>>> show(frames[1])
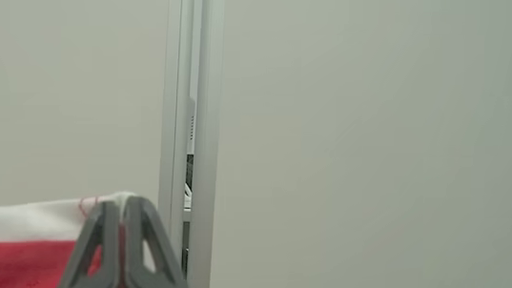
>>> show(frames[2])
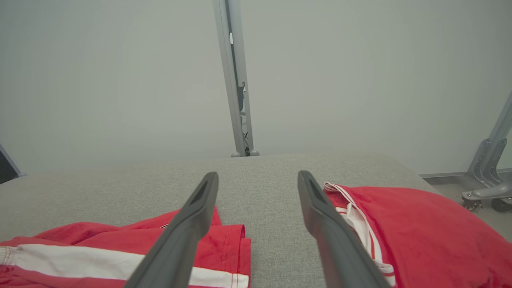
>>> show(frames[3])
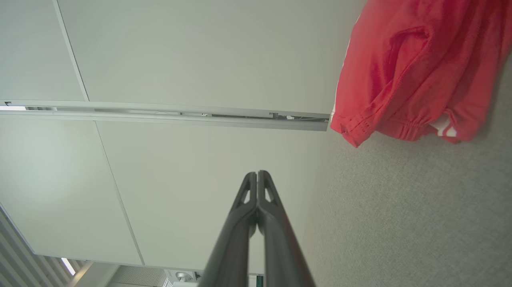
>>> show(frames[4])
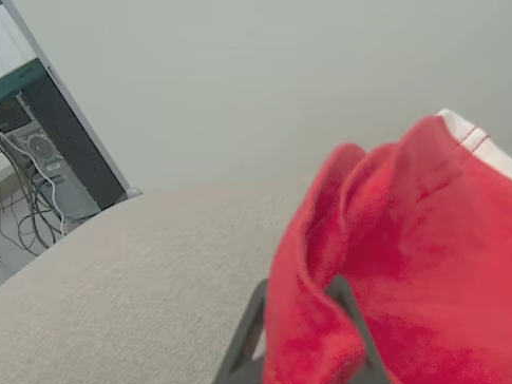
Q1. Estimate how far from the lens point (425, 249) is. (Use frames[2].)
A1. Roughly 21.0 centimeters

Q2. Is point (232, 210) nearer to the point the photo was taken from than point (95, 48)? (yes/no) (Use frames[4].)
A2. Yes

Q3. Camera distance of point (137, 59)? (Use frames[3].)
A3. Roughly 63.5 centimeters

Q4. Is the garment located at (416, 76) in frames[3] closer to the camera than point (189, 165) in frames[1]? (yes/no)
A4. Yes

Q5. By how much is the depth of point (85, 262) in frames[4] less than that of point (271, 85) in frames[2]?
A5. 18.9 centimeters

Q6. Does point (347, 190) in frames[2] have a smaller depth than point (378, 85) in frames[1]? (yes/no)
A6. Yes

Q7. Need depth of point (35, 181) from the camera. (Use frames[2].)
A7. Roughly 48.8 centimeters

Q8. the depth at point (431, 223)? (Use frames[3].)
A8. Roughly 17.3 centimeters

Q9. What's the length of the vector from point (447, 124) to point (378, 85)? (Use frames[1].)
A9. Roughly 8.5 centimeters

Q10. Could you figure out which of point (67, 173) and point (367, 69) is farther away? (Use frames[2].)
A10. Point (367, 69)

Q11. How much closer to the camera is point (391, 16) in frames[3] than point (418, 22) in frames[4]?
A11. 46.2 centimeters

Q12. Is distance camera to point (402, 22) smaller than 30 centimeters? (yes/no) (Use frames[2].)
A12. No

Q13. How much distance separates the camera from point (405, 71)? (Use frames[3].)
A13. Roughly 14.5 centimeters

